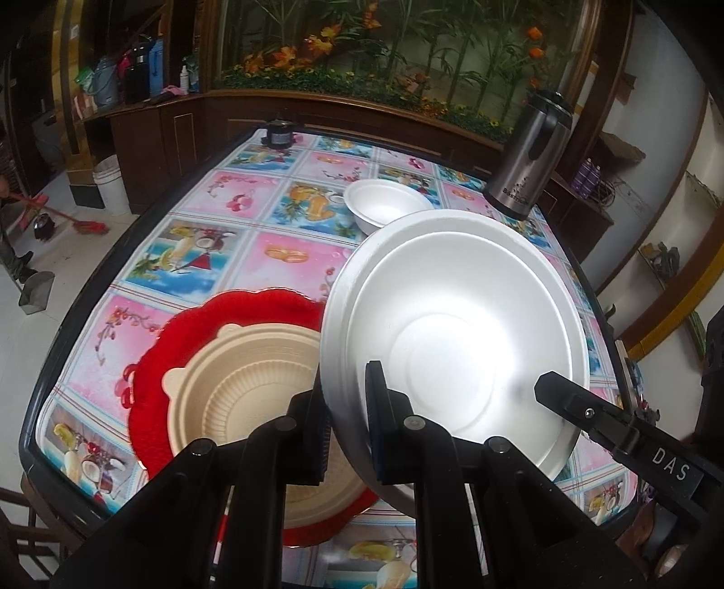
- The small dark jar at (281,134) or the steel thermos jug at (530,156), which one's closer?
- The steel thermos jug.
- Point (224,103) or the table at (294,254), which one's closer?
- The table at (294,254).
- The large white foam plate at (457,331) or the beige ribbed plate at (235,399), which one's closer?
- The large white foam plate.
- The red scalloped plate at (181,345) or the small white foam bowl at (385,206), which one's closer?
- The red scalloped plate.
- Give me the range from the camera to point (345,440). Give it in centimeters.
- ~9.2 cm.
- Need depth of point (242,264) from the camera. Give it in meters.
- ~0.309 m.
